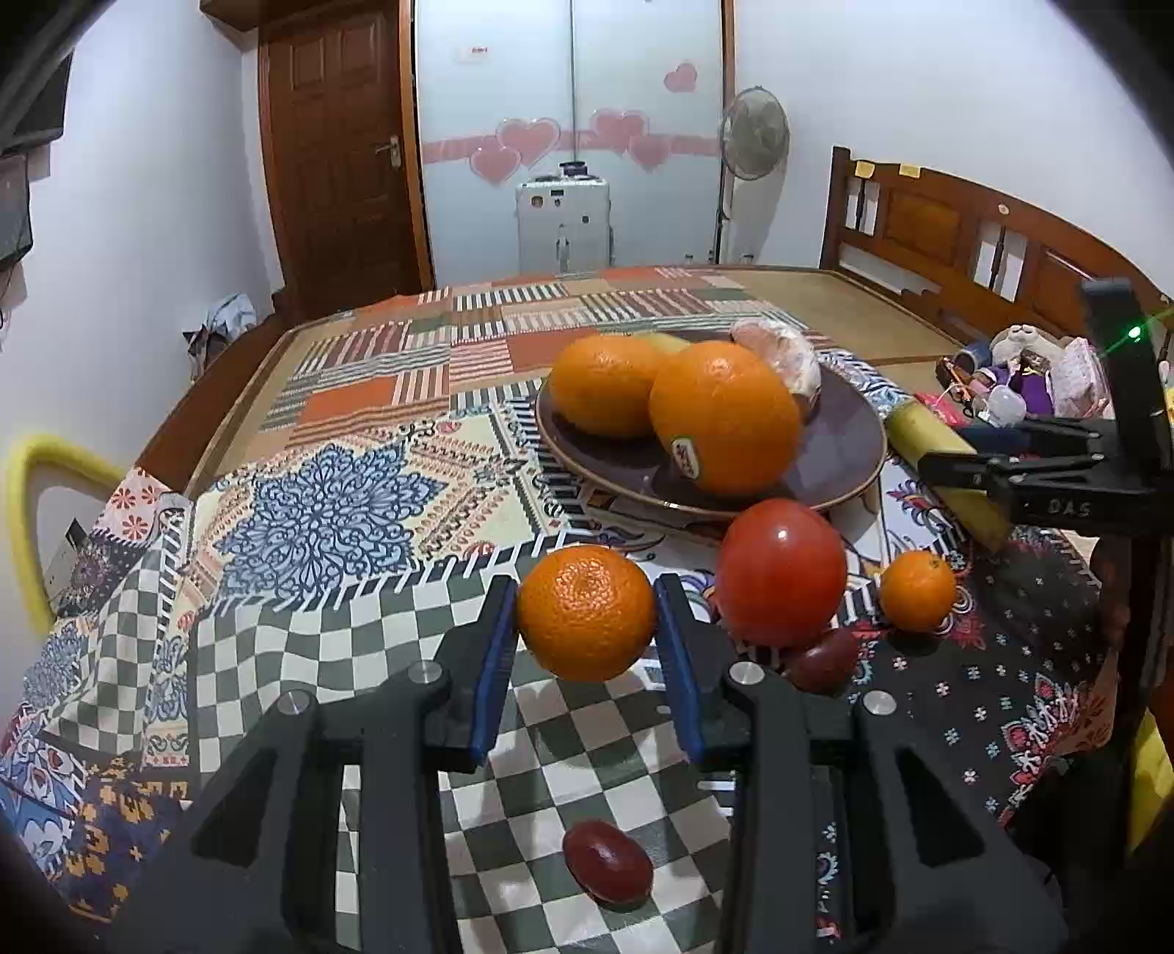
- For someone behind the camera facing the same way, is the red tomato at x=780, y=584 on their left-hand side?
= no
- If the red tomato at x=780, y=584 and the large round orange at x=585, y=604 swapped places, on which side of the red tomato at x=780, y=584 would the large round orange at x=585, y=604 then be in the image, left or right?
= right
